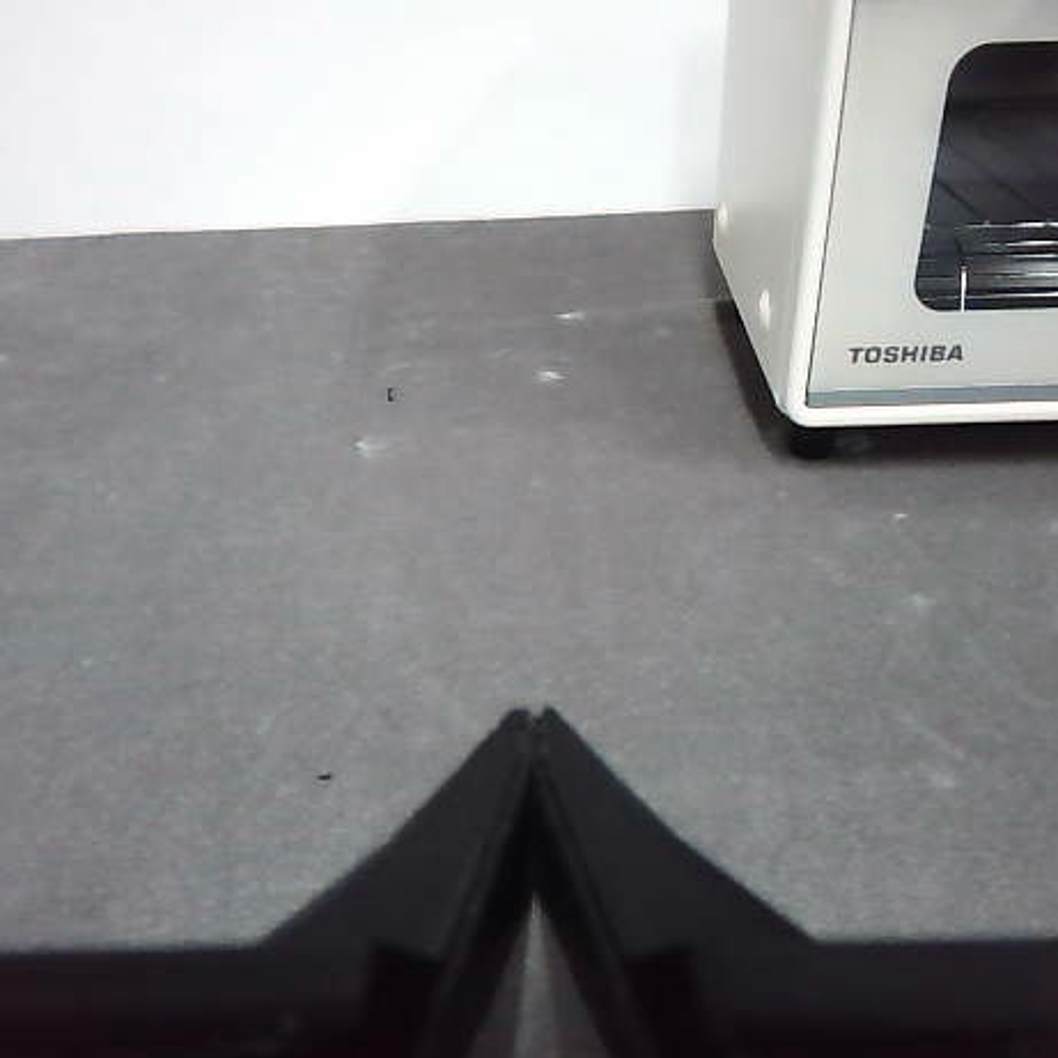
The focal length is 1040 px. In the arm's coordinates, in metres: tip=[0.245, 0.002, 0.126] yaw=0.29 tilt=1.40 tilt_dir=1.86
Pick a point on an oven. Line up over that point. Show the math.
Oven: at (882, 212)
Spot straight below the gripper: below the image
Error right in the image ≈ 0.118 m
Error up in the image ≈ 0.266 m
Image right, in the arm's axes = (cos(yaw), sin(yaw)) = (cos(0.29), sin(0.29)) = (0.958, 0.286)
Image up, in the arm's axes = (-sin(yaw), cos(yaw)) = (-0.286, 0.958)
Move = error right × image right + error up × image up = 0.118 × (0.958, 0.286) + 0.266 × (-0.286, 0.958) = (0.037, 0.289) m
Target = tip + move = (0.245, 0.002) + (0.037, 0.289) = (0.282, 0.291) m
Distance to move = √(0.037² + 0.289²) = 0.291 m
Already lined up (within 0.02 m)? 0.291 ≥ 0.02, so no
